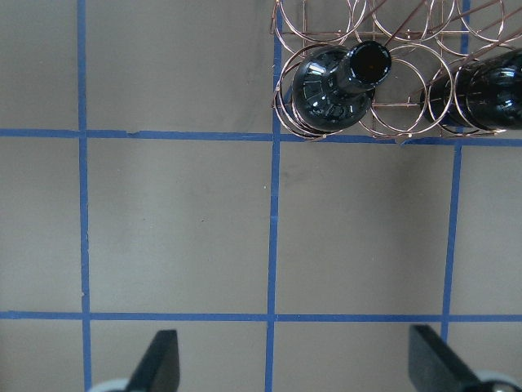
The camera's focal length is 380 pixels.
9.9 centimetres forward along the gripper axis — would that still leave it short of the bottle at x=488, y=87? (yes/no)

yes

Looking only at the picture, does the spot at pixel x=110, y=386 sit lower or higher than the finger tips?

lower

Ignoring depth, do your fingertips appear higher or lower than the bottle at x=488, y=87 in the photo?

lower

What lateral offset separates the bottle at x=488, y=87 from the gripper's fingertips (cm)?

right by 19.1 centimetres

